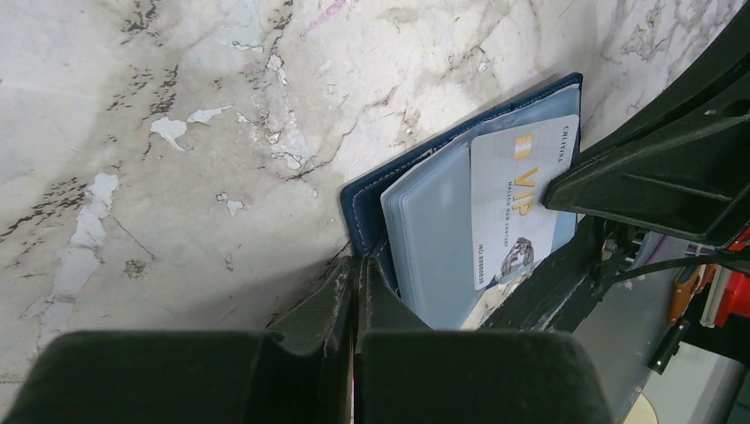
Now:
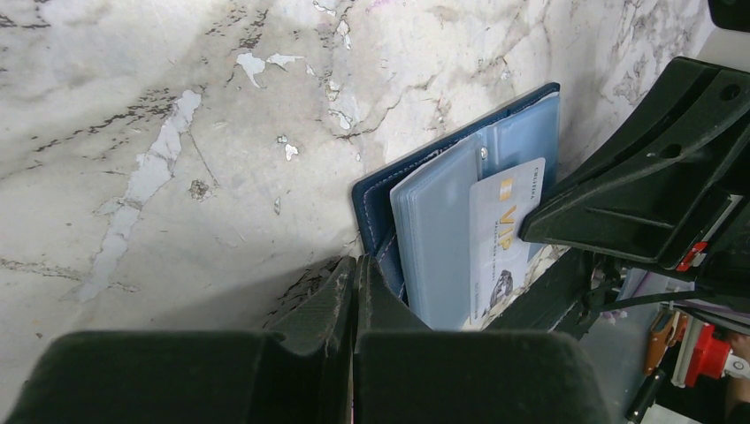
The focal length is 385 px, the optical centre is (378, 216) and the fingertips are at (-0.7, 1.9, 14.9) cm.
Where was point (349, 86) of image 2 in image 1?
[293, 123]
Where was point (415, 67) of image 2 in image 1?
[370, 83]
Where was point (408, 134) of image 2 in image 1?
[371, 156]
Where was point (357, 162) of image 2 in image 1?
[315, 199]
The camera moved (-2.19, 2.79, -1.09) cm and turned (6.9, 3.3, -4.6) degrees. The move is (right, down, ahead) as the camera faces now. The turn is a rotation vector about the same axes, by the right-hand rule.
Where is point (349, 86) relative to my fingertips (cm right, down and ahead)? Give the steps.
Same point in image 1: (293, 123)
Lens distortion: small
Corrected for the turn = (293, 123) rotated by (-6.9, -3.3, 4.6) degrees = (277, 163)
Disparity in y = 163 − 86 = 77 px
Pixels from centre = 163 − 216 = -53 px
Depth = (focal length × move down − pixels from centre × move ahead) / disparity = (385 × 2.79 − (-53) × (-1.09)) / 77 = (1074.15 − 57.77) / 77 = 1016.38 / 77 = 13.2 cm
Right of the camera = (x − centre x) × depth / focal length = (349 − 378) × 13.2 / 385 = -1.0 cm
Down from the camera = (y − centre y) × depth / focal length = (86 − 216) × 13.2 / 385 = -4.5 cm
Offset = (right, down, depth) − fingertips = (-1.0, -4.5, 13.2) − (-0.7, 1.9, 14.9) = (-0.3, -6.4, -1.7) cm
Between the fingers? no
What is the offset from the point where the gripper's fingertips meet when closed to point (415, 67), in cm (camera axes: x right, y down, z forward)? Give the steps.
Same point in image 1: (370, 83)
Lens distortion: small
Corrected for the turn = (370, 83) rotated by (-6.9, -3.3, 4.6) degrees = (357, 132)
Disparity in y = 132 − 67 = 65 px
Pixels from centre = 132 − 216 = -84 px
Depth = (focal length × move down − pixels from centre × move ahead) / disparity = (385 × 2.79 − (-84) × (-1.09)) / 65 = (1074.15 − 91.56) / 65 = 982.59 / 65 = 15.1 cm
Right of the camera = (x − centre x) × depth / focal length = (415 − 378) × 15.1 / 385 = 1.5 cm
Down from the camera = (y − centre y) × depth / focal length = (67 − 216) × 15.1 / 385 = -5.8 cm
Offset = (right, down, depth) − fingertips = (1.5, -5.8, 15.1) − (-0.7, 1.9, 14.9) = (2.2, -7.7, 0.2) cm
Between the fingers? no
